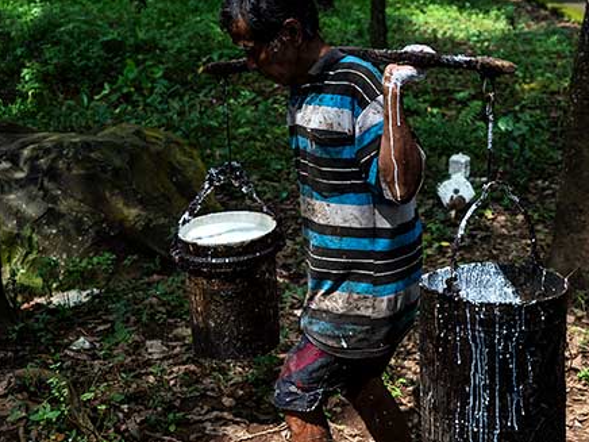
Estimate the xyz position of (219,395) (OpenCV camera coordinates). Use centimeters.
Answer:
(-39, 92, 455)

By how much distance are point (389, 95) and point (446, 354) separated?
87cm

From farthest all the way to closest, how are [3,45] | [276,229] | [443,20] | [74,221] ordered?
1. [443,20]
2. [3,45]
3. [74,221]
4. [276,229]

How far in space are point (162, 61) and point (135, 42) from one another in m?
0.66

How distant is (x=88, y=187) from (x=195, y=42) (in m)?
5.25

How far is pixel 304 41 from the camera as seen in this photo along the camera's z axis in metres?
2.75

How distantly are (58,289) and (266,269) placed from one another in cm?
217

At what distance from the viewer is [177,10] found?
12594 mm

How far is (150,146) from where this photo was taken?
260 inches

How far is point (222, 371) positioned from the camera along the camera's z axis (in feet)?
15.5

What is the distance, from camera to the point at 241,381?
4.65 m

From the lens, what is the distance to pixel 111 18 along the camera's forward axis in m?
11.8

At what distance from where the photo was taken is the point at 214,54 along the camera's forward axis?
33.9ft

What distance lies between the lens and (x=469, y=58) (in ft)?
8.63

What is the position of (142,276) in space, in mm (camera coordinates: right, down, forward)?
(-1025, 370, 5857)

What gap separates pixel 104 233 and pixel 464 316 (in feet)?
12.5

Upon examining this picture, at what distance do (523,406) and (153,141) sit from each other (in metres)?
4.71

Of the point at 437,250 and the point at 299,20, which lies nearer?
the point at 299,20

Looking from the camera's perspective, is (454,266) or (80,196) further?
(80,196)

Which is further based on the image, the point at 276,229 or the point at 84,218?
the point at 84,218

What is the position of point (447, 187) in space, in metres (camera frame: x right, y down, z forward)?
(1.11, -0.24, 5.89)

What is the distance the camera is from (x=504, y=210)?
6.76m

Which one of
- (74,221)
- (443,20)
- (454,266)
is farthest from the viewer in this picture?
(443,20)
